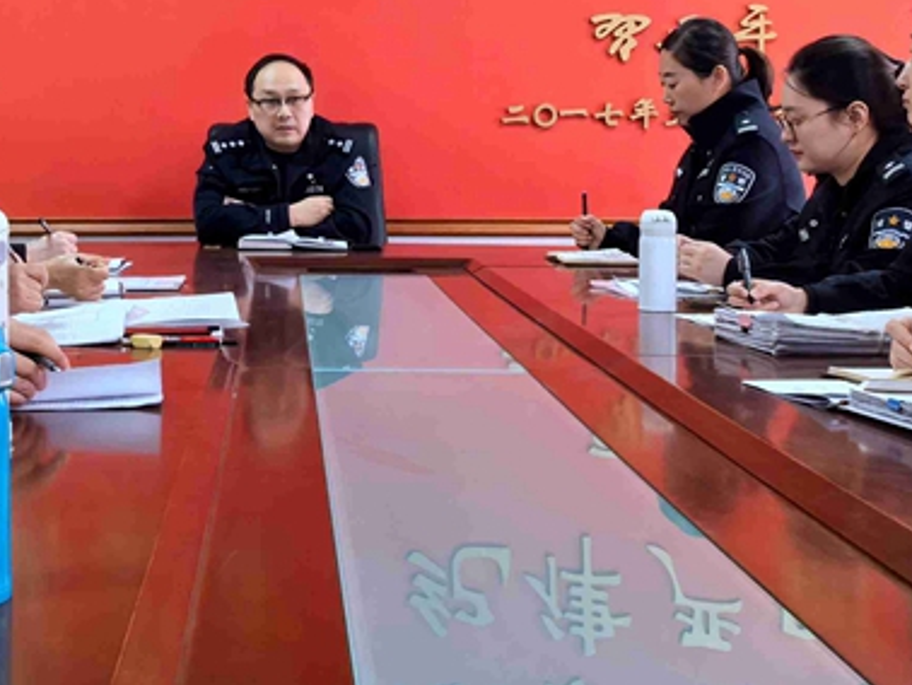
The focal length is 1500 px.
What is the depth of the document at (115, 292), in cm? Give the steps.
Edges: (45, 294), (184, 282)
Actual size: about 25.8 cm
Size in pixels = sqrt((184 - 45)^2 + (294 - 282)^2) = 140 px
Depth = focal length * actual size / size in pixels = 1500 * 25.8 / 140 = 276.4 cm
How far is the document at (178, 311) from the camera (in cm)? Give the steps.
Edges: (125, 314), (239, 310)
Actual size: about 18.0 cm
Size in pixels = sqrt((239 - 125)^2 + (314 - 310)^2) = 114 px
Depth = focal length * actual size / size in pixels = 1500 * 18.0 / 114 = 236.8 cm
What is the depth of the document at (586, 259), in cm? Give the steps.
Edges: (546, 259), (637, 259)
Actual size: about 22.2 cm
Size in pixels = 637 - 546 = 91 px
Depth = focal length * actual size / size in pixels = 1500 * 22.2 / 91 = 365.9 cm
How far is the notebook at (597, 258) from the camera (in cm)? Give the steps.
Edges: (546, 259), (637, 259)
Actual size: about 22.2 cm
Size in pixels = 637 - 546 = 91 px
Depth = focal length * actual size / size in pixels = 1500 * 22.2 / 91 = 365.9 cm
